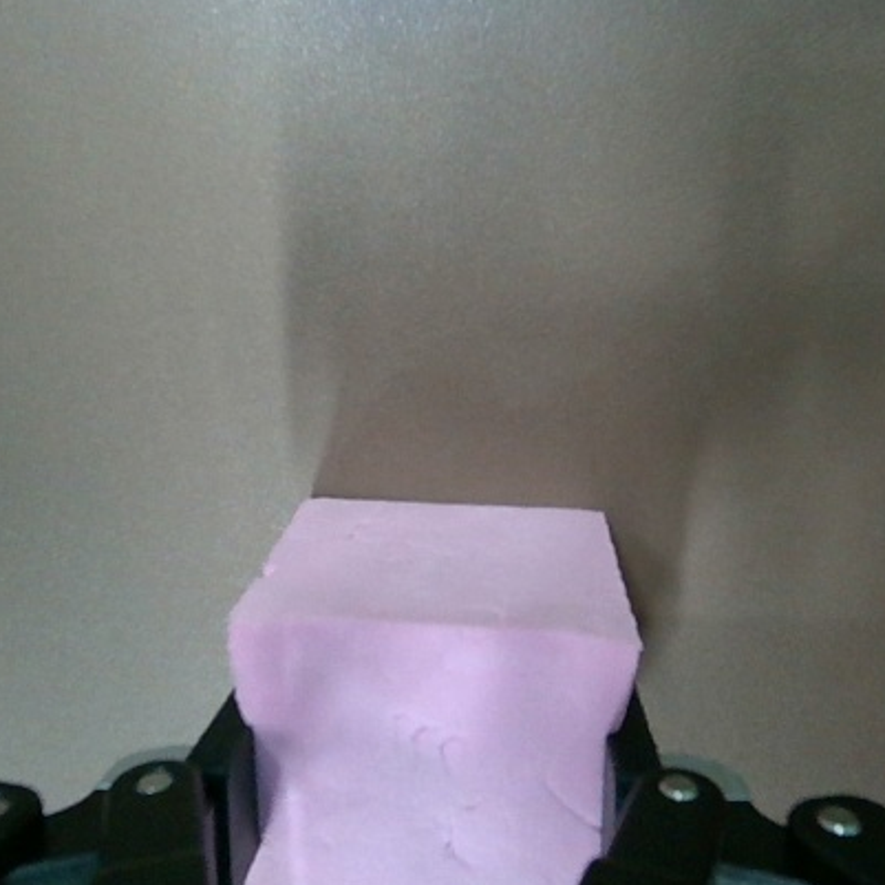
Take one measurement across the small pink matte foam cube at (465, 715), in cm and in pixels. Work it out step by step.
Actual size ≈ 5.8 cm
Edges: (243, 715), (621, 715)
Size in pixels = 621 - 243 = 378 px
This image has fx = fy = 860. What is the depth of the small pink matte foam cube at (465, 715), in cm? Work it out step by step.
Distance from the camera = focal length * actual size / size in pixels = 860 * 5.8 / 378 = 13.2 cm
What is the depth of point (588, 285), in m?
0.169
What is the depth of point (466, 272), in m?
0.170
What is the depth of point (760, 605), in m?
0.182
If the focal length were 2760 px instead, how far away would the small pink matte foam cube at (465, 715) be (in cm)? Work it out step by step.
Distance from the camera = focal length * actual size / size in pixels = 2760 * 5.8 / 378 = 42.3 cm
